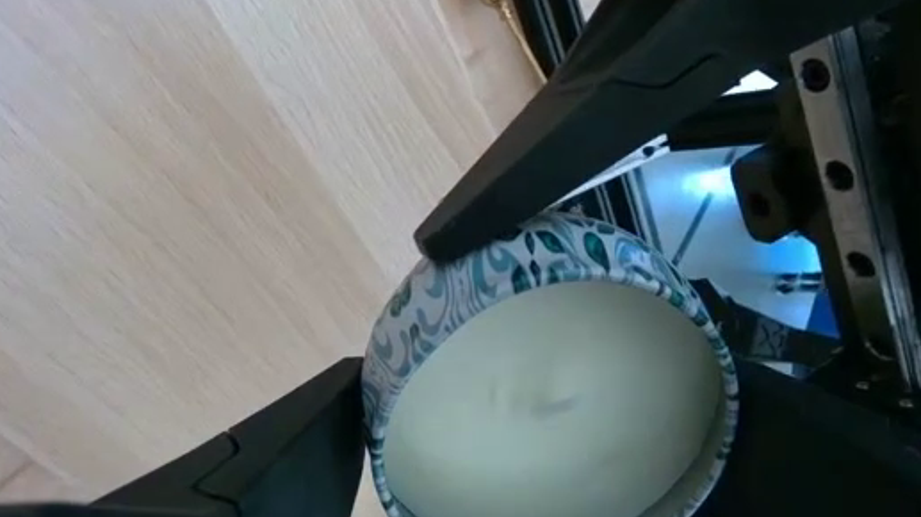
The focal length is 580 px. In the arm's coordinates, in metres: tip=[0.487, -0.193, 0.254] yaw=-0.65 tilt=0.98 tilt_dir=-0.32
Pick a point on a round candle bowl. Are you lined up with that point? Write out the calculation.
Round candle bowl: pixel (547, 414)
Spot straight below the gripper: (529, 373)
Gap right in the image ≈ -0.011 m (measured parallel to the ground, though from here the point appears right of the landing spot)
Gap up in the image ≈ -0.003 m
Image right, in the arm's axes = (cos(yaw), sin(yaw)) = (cos(-0.65), sin(-0.65)) = (0.796, -0.605)
Image up, in the arm's axes = (-sin(yaw), cos(yaw)) = (0.605, 0.796)
Move = gap right · image right + gap up · image up = -0.011 · (0.796, -0.605) + (-0.003) · (0.605, 0.796) = (-0.011, 0.004) m
Target = tip + move = (0.487, -0.193) + (-0.011, 0.004) = (0.476, -0.189) m
Distance to move = √((-0.011)² + 0.004²) = 0.012 m
Lined up (within 0.02 m)? 0.012 < 0.02, so yes
